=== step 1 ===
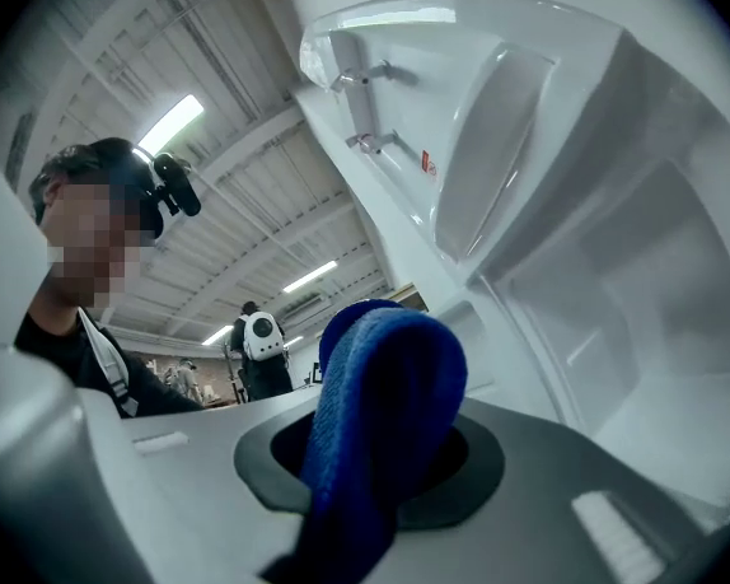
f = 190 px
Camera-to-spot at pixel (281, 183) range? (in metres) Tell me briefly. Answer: Maybe 2.28 m.
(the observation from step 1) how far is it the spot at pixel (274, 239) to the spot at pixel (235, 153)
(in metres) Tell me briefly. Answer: About 1.45 m, straight-line.
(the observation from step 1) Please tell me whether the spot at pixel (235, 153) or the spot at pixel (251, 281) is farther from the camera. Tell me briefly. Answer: The spot at pixel (251, 281) is farther.
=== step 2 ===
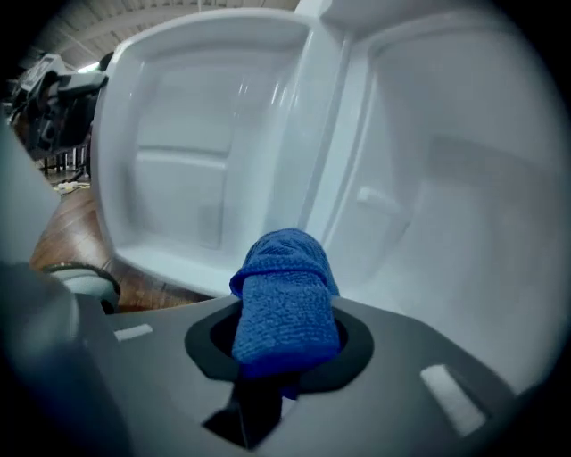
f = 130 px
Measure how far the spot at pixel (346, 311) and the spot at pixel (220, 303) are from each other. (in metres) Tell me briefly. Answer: It's about 0.08 m.
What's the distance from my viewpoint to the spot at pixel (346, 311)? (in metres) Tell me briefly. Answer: 0.07 m, roughly.
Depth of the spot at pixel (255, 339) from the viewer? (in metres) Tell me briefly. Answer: About 0.05 m.
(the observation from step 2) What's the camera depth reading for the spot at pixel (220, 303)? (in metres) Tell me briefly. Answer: About 0.07 m.
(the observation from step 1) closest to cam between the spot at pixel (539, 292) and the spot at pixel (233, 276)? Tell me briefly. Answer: Closer: the spot at pixel (539, 292)
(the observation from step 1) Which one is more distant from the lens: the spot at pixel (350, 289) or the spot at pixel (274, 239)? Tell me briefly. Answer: The spot at pixel (350, 289) is more distant.
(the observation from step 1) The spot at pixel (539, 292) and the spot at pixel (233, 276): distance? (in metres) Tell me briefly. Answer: About 3.74 m, straight-line.
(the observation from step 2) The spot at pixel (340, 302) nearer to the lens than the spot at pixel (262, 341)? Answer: No
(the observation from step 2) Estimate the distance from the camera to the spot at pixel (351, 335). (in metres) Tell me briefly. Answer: 0.05 m or so.
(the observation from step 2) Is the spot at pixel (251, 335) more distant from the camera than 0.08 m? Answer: No
